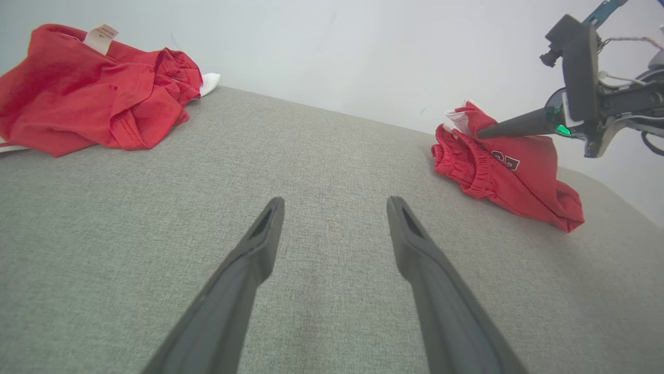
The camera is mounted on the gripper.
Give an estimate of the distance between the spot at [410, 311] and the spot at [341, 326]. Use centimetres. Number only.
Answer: 5.7
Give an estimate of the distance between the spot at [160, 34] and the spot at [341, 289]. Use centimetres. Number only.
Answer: 65.4
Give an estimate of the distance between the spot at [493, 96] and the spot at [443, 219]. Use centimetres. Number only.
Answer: 52.7
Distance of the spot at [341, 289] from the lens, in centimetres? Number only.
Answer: 19.0
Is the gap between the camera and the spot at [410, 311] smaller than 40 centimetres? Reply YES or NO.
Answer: YES.
